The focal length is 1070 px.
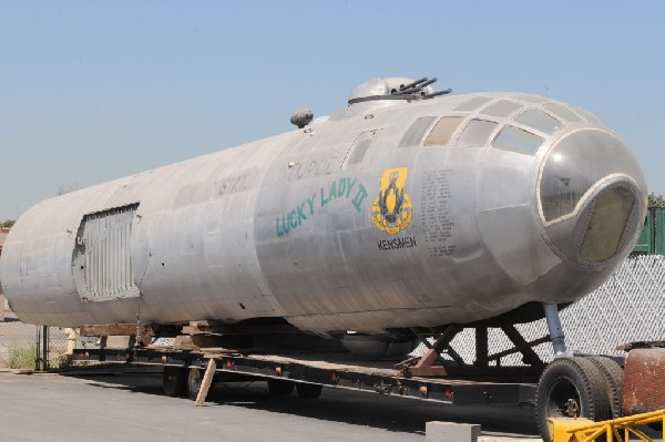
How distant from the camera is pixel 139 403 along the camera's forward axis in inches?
725

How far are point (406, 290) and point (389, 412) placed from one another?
150 inches

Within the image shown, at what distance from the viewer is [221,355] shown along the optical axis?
1772 centimetres

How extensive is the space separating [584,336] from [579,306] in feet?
2.02

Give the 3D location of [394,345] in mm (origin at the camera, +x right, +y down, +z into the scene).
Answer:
(938, 1893, 16281)

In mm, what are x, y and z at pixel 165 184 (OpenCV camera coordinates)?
(-3104, -681, 19875)

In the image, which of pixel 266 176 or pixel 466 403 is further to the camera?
pixel 266 176

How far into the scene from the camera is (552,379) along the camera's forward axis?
11.9m

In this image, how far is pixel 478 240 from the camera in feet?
41.4

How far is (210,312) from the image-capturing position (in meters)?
18.2

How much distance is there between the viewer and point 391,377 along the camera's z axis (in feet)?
44.6

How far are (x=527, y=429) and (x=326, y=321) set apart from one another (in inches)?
130

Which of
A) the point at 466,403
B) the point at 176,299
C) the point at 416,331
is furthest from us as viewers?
the point at 176,299

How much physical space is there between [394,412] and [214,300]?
11.5 feet

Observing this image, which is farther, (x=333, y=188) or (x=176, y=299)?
(x=176, y=299)

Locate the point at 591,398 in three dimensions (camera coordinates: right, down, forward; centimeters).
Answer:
(269, 184, 1110)

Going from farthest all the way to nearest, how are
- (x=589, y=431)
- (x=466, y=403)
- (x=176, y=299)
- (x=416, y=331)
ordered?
(x=176, y=299) > (x=416, y=331) > (x=466, y=403) > (x=589, y=431)

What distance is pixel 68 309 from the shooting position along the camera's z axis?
22328 millimetres

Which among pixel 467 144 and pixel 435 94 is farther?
pixel 435 94

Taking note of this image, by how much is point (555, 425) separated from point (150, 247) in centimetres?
1054

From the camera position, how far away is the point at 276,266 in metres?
15.6

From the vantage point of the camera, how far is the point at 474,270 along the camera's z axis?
12.8 meters

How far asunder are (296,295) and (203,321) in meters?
3.57
